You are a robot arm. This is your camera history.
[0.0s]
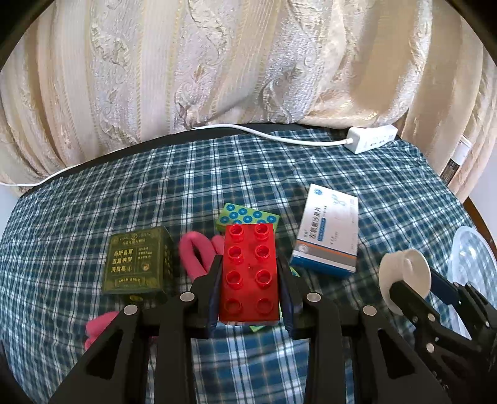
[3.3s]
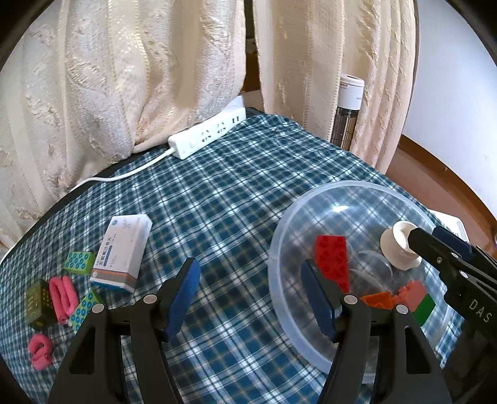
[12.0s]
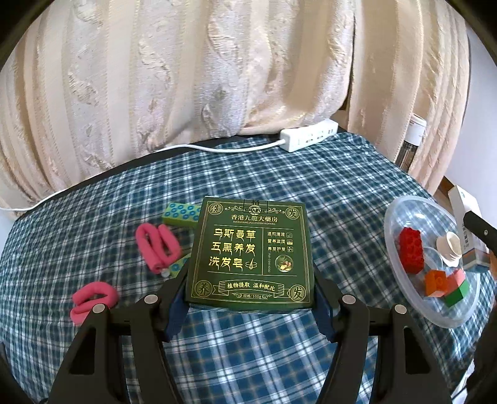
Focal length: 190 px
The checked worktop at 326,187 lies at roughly 29.9 centimetres from the camera.
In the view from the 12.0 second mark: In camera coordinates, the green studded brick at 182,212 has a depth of 24.9 centimetres.
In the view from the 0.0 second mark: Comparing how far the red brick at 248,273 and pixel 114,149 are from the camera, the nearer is the red brick at 248,273.
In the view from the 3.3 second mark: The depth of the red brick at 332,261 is 16.1 centimetres.
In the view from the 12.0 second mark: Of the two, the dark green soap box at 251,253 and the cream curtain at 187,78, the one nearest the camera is the dark green soap box.
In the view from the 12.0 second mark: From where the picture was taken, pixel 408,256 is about 17.6 centimetres away.
